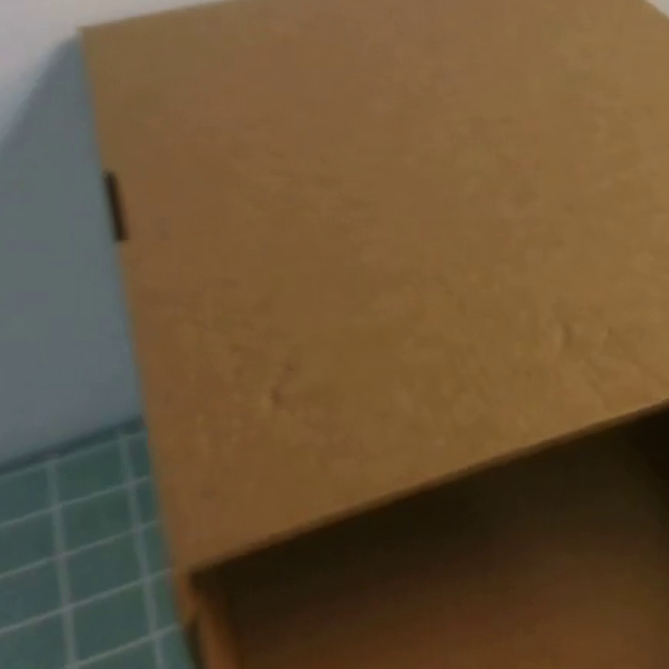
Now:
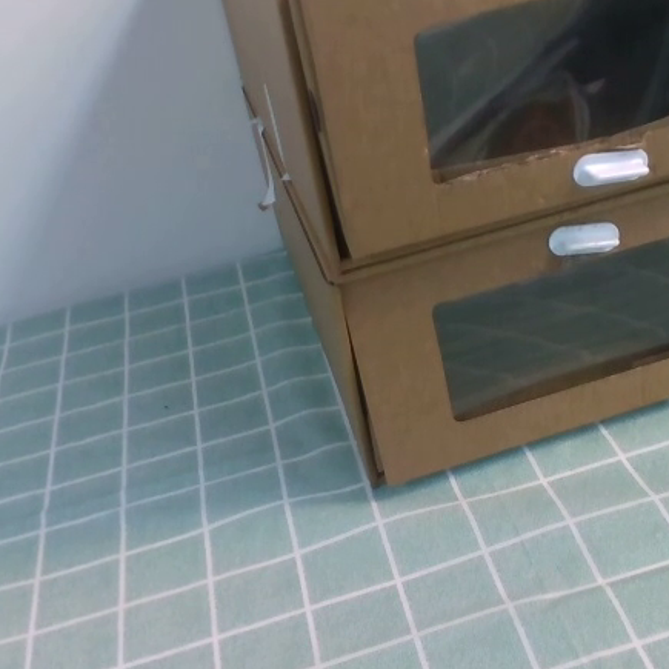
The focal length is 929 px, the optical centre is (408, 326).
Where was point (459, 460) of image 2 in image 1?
out of view
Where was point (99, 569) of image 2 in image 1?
out of view
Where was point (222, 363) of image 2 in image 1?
[108, 634]
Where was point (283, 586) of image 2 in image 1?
out of view
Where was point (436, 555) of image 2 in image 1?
out of view
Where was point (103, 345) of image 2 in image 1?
out of view
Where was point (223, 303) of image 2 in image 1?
[105, 520]
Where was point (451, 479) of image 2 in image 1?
out of view
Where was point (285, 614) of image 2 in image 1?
out of view
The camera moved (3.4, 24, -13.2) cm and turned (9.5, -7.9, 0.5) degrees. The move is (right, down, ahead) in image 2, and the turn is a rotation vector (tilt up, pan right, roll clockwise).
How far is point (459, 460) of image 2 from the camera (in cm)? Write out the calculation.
In image 1: out of view, so can't triangulate
Depth by eye ≈ 52.2 cm
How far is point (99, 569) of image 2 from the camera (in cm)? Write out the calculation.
In image 1: out of view, so can't triangulate
Depth by eye ≈ 50.9 cm
